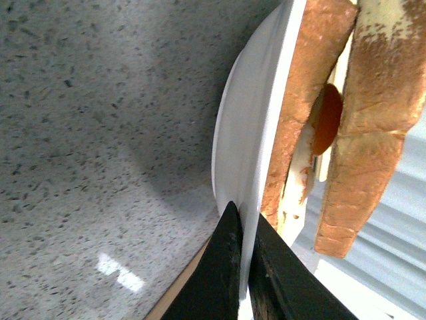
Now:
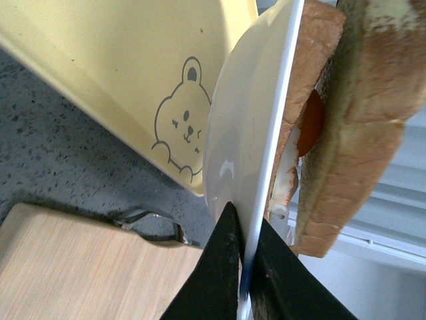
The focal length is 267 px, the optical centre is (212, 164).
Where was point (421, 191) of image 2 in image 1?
out of view
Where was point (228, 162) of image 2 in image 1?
moved
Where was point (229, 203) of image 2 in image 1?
on the gripper
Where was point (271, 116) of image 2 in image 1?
moved
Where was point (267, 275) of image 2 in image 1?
on the gripper
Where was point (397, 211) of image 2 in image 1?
out of view
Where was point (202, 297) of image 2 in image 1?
on the gripper
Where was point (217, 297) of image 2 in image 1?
on the gripper
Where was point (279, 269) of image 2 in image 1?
on the gripper
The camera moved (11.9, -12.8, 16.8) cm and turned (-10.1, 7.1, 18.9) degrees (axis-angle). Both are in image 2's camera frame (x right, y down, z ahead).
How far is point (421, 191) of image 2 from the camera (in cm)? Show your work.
Same point in image 1: out of view, so can't triangulate
Estimated depth: about 61.9 cm
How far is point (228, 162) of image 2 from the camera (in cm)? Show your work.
Same point in image 1: it moved, so can't triangulate
Estimated depth: about 10.0 cm
